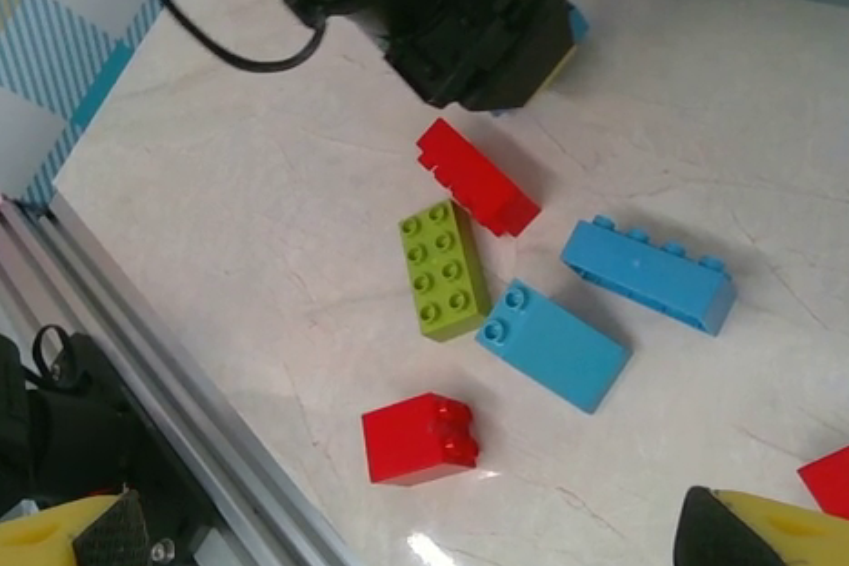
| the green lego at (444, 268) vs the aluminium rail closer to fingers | The green lego. |
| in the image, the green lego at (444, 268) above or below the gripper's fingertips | Above. |
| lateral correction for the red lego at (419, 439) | 0.6 centimeters to the right. |
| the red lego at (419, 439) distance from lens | 31.0 centimeters. |
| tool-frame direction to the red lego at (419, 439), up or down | Down. |
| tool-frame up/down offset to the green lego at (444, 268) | 8.2 centimeters down. |
